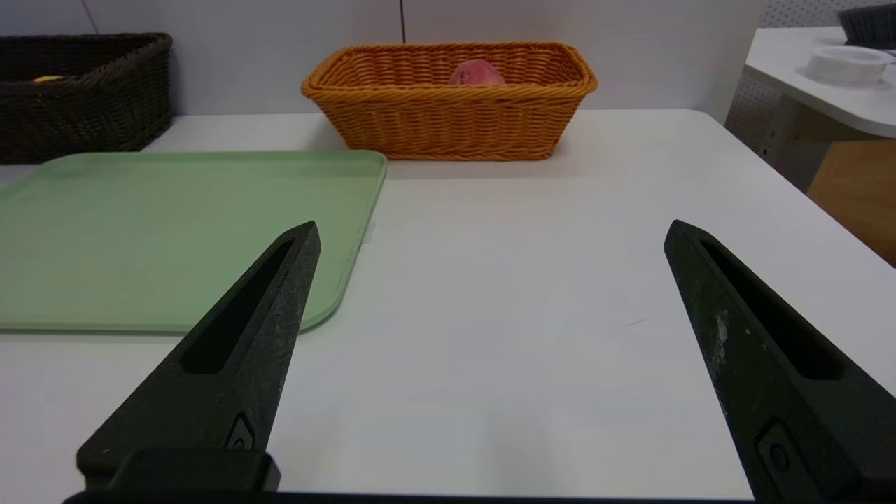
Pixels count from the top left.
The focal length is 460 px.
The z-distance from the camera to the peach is 49.8cm.
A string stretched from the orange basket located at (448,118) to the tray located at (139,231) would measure 29.8cm.
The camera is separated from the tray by 39.5cm.
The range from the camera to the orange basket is 44.8cm.
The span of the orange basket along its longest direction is 26.0cm.
